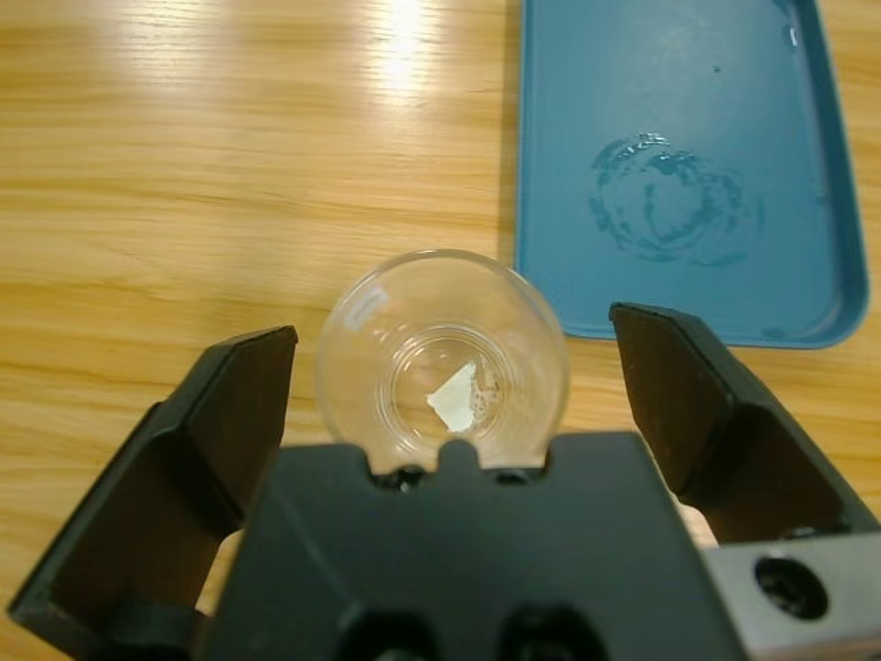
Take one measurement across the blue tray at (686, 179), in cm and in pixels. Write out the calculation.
Actual size ≈ 16.8 cm
Opposite edges: (519, 174), (851, 174)
Apparent size = 851 - 519 = 332 px
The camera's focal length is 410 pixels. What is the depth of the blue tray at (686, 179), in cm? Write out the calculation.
Distance = focal length * actual size / apparent size = 410 * 16.8 / 332 = 20.7 cm
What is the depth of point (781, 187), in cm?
21.0
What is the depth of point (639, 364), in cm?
10.4
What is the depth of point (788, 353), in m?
0.198
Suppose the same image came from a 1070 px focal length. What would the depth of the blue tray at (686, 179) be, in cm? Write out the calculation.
Distance = focal length * actual size / apparent size = 1070 * 16.8 / 332 = 54.1 cm
